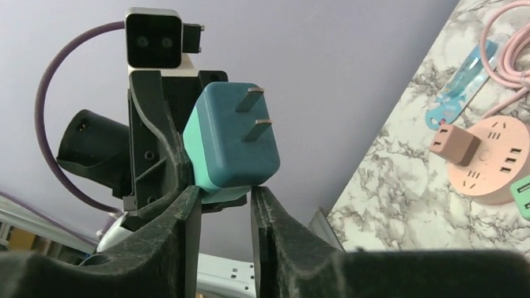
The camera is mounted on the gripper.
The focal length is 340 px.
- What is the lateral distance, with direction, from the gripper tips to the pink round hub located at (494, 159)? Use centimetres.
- Right: 30.7 cm
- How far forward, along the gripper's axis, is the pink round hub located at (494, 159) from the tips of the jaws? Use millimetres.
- 164 mm
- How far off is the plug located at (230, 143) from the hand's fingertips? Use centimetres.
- 3.0 cm
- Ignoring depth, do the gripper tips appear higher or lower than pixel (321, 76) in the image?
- Lower
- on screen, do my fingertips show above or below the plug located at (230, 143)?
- Below
